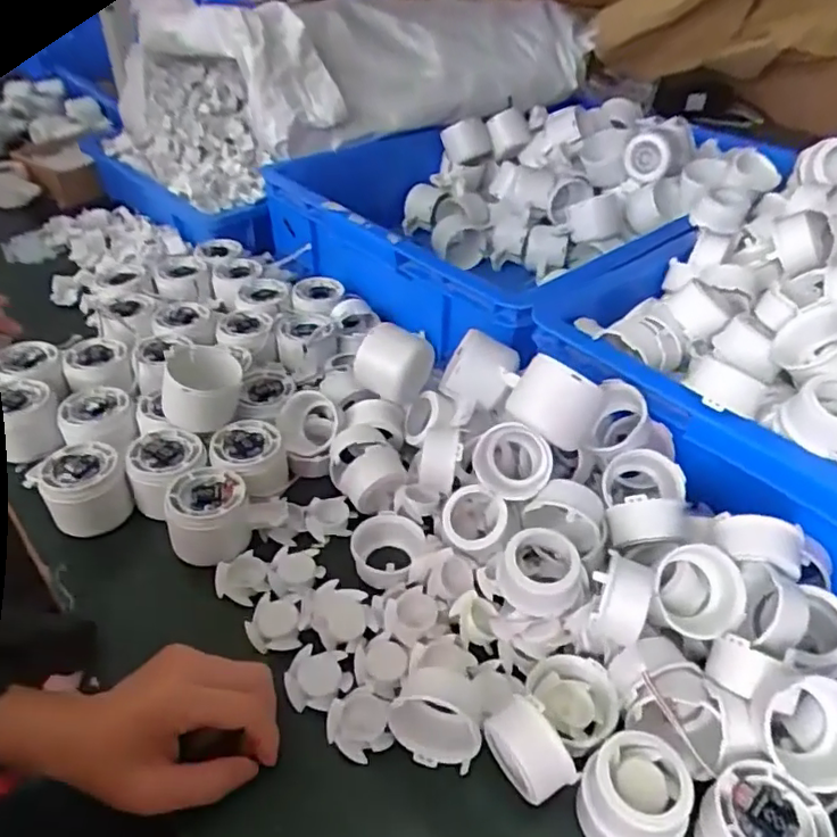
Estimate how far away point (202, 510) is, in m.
0.450
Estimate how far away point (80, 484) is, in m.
0.465
